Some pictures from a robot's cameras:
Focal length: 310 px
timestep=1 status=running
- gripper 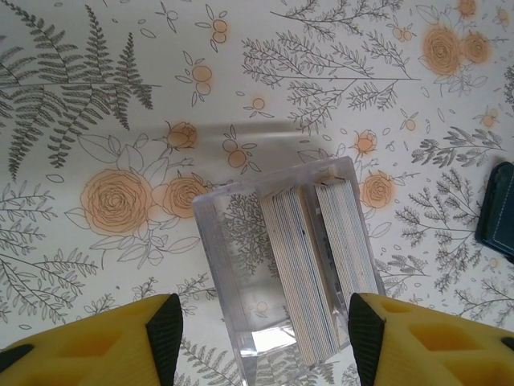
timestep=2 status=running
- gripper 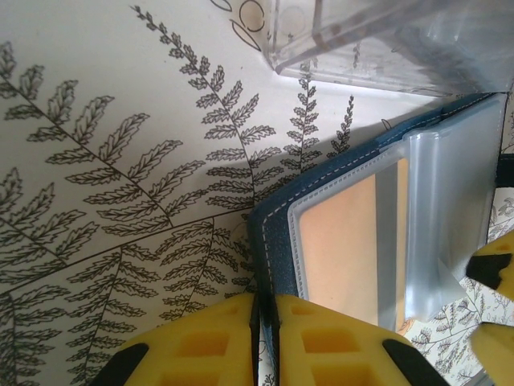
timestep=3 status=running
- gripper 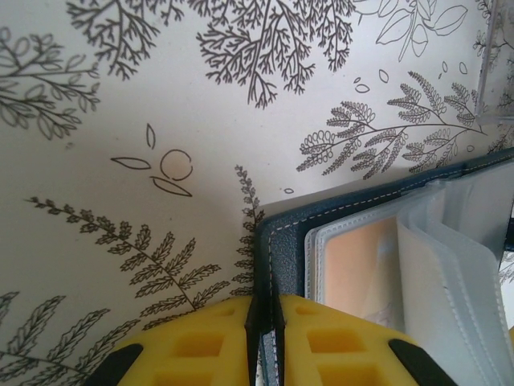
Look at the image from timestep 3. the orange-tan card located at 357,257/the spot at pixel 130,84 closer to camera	the spot at pixel 130,84
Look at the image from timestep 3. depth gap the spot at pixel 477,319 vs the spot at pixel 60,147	36 mm
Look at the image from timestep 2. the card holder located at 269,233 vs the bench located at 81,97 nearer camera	the bench
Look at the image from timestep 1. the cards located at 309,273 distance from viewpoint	153 mm
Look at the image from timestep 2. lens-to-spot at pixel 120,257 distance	76 mm
